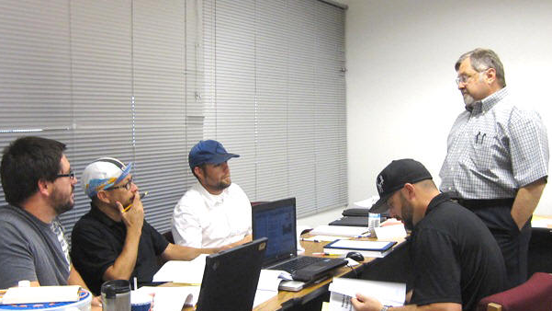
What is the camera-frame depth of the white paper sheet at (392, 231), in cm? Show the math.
Opposite edges: (375, 234), (406, 231)
True size parallel to the image plane ≈ 18.6 cm
Size in pixels = √((406 - 375)² + (234 - 231)²) = 31 px
Focal length ≈ 640 px
Depth = focal length · true size / size in pixels = 640 · 18.6 / 31 = 384.0 cm
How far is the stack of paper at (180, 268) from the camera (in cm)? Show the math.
Opposite edges: (154, 276), (202, 279)
True size parallel to the image plane ≈ 20.1 cm
Size in pixels = √((202 - 154)² + (279 - 276)²) = 48 px
Depth = focal length · true size / size in pixels = 640 · 20.1 / 48 = 268.0 cm
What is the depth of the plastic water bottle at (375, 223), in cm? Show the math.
Opposite edges: (374, 213), (374, 234)
True size parallel to the image plane ≈ 12.6 cm
Size in pixels = 234 - 213 = 21 px
Depth = focal length · true size / size in pixels = 640 · 12.6 / 21 = 384.0 cm
